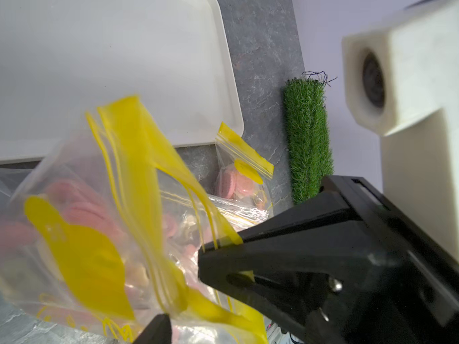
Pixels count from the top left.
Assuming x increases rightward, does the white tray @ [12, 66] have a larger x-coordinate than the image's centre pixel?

no

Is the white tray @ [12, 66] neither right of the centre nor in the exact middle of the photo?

yes

